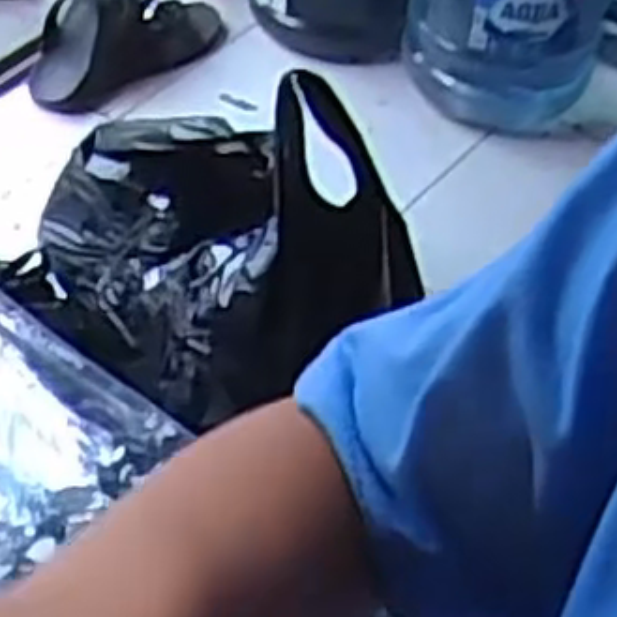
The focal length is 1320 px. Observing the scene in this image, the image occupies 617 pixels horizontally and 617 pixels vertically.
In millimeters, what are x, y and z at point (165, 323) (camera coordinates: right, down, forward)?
(-142, 15, 1317)

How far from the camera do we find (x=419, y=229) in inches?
67.65

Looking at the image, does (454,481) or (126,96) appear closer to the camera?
(454,481)

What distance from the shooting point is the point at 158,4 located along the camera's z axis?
1.91 meters

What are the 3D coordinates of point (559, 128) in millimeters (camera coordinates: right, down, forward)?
(341, -244, 1797)

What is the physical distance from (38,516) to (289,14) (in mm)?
1354

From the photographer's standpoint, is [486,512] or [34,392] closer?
[486,512]

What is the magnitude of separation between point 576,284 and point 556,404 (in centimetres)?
2.8

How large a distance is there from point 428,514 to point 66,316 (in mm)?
1122

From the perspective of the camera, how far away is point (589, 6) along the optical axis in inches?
65.92

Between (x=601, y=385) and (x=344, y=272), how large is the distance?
984 millimetres

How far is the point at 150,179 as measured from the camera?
132.5 cm

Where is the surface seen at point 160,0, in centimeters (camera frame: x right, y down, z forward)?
(-21.4, -44.3, 191.6)

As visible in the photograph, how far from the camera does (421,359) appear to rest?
34.1 centimetres

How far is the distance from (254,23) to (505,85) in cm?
40.4

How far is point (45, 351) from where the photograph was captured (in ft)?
2.31

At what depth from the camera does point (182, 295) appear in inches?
51.18

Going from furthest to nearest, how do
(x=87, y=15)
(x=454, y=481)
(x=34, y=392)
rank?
(x=87, y=15), (x=34, y=392), (x=454, y=481)

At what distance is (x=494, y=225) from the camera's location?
174.4cm

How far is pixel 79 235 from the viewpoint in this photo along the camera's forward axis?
1.40 meters

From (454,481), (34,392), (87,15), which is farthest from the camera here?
(87,15)

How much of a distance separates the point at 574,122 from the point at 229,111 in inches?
18.49
